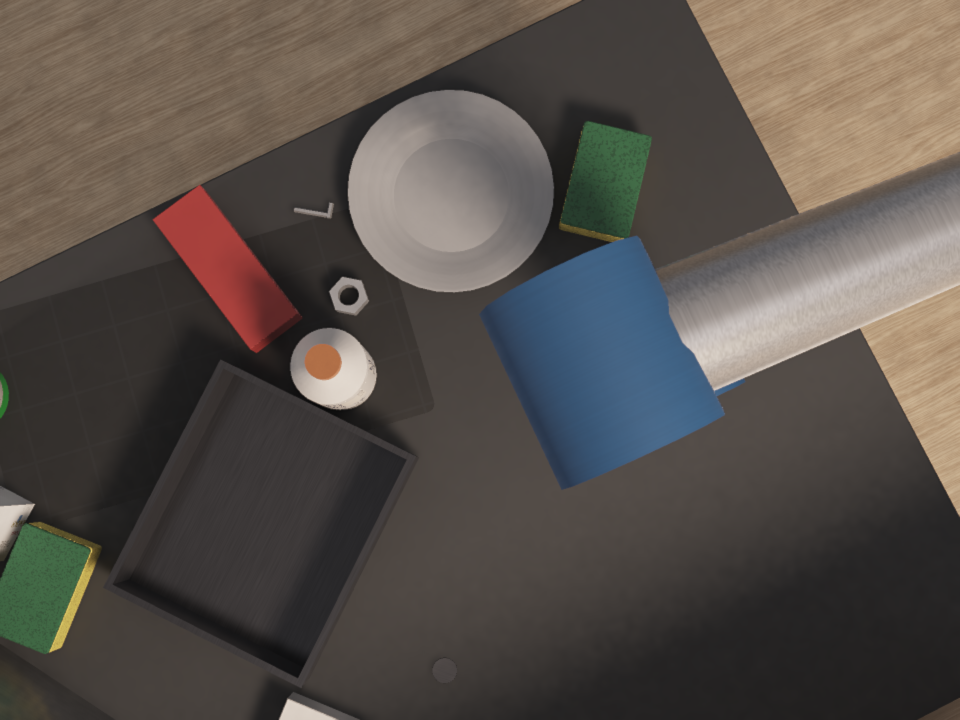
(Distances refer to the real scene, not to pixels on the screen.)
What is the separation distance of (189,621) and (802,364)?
0.622m

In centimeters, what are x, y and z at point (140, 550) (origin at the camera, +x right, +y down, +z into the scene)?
(-31.7, 17.8, 114.9)

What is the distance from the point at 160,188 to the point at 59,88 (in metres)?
0.242

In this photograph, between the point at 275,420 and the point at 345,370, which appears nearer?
the point at 345,370

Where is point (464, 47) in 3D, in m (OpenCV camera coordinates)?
(-0.026, -0.523, 2.058)

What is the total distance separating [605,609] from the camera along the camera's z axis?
116.1 cm

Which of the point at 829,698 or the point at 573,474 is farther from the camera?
the point at 829,698

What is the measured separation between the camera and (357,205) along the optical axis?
1.174 metres

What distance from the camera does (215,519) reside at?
1.165 metres

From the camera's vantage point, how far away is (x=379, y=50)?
205.7 centimetres

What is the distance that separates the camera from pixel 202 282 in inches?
45.43

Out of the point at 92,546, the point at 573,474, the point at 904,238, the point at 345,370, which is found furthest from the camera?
the point at 92,546

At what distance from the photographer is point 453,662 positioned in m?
1.154

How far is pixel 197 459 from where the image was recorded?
1170 mm

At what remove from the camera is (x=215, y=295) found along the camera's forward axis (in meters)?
1.153

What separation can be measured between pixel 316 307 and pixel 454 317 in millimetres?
134

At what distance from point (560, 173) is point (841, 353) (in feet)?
1.056
